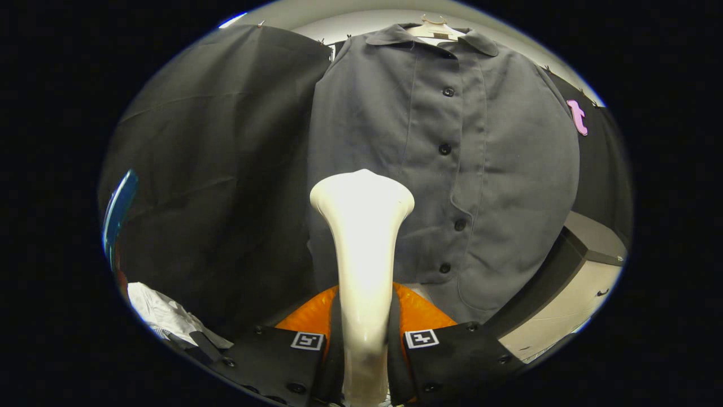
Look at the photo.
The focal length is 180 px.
(1) Is distance camera to the point at column 431, row 121 smaller than 9.9 centimetres?
Solution: no
(2) If you measured straight from the point at column 431, row 121 to the point at column 254, row 90 with a ruler, what would you get (cm)?
Solution: 79 centimetres
(3) Would the point at column 287, row 156 be more than 58 centimetres from the camera in this shot?
Solution: yes
(4) Which has the larger distance to the camera, the point at column 254, row 90 or the point at column 350, row 158?
Solution: the point at column 254, row 90
(5) Tell me the distance between the camera and the point at column 238, row 180. Give it in cm.
Solution: 60 centimetres
(6) What's the z-distance of the point at column 295, row 211 from the camera (cm)?
Solution: 95 centimetres
(7) Is the point at column 312, row 323 less than 6 centimetres away from where the picture was taken?
Solution: no
